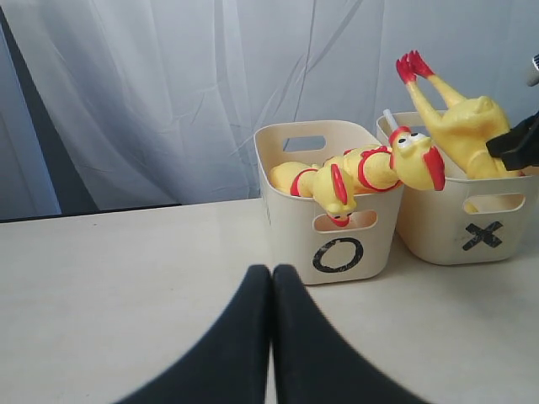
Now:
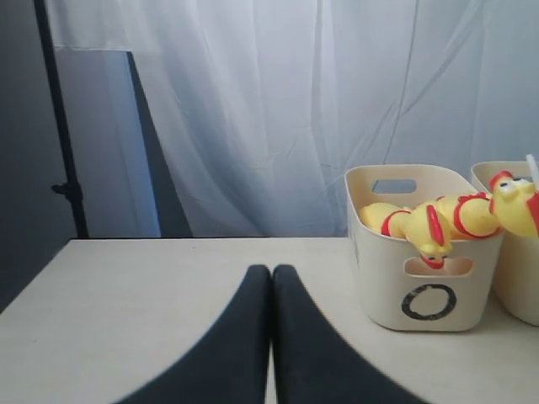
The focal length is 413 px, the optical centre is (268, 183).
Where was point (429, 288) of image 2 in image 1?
[337, 242]
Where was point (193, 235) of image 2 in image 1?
[97, 208]
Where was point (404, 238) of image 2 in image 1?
[312, 197]
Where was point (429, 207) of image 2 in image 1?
[333, 166]
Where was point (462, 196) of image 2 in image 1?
[365, 151]
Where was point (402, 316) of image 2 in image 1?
[314, 271]
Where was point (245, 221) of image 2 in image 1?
[155, 189]
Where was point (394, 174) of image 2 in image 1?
[303, 132]
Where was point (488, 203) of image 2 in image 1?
[388, 158]
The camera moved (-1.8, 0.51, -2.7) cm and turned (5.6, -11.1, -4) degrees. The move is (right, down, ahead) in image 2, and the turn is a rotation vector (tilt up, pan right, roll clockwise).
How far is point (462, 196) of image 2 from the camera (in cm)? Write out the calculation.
In image 1: (365, 151)
Lens distortion: small
Corrected for the turn = (365, 151) rotated by (-5.6, 11.1, 4) degrees = (455, 201)
Disparity in x = 455 - 462 = -7 px, too small to triangulate
Estimated depth: about 46.7 cm
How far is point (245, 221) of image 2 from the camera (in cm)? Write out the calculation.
In image 1: (155, 189)
Lens distortion: small
Corrected for the turn = (155, 189) rotated by (-5.6, 11.1, 4) degrees = (236, 224)
Disparity in x = 236 - 245 = -9 px, too small to triangulate
Estimated depth: about 107.1 cm
